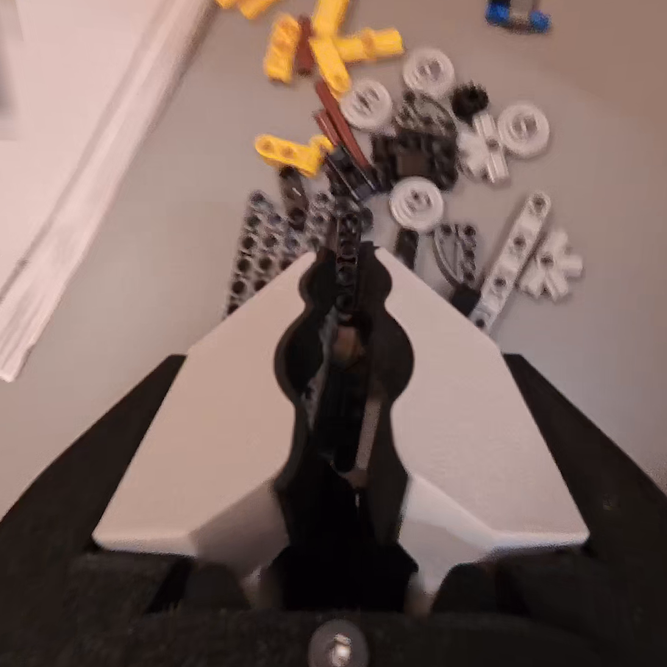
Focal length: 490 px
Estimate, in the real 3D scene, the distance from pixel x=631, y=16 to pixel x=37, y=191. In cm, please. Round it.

~23 centimetres

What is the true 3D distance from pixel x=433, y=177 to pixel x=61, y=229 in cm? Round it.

~14 centimetres

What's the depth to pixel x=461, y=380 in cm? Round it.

~9 centimetres

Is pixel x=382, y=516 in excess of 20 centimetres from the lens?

nope

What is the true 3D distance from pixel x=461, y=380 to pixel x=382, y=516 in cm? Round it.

~3 centimetres

